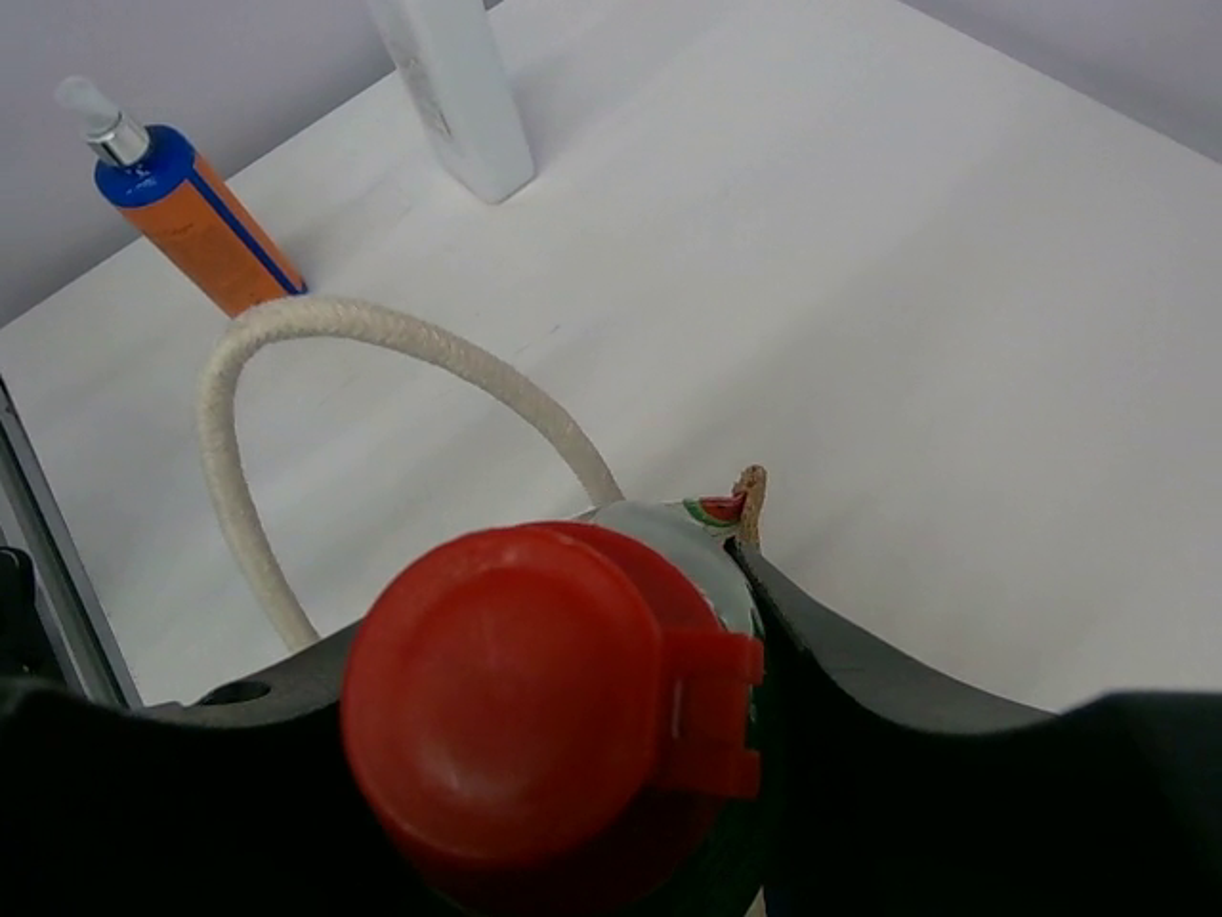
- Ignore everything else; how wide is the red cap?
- Around 3.5cm
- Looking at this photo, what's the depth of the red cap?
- Around 6.4cm
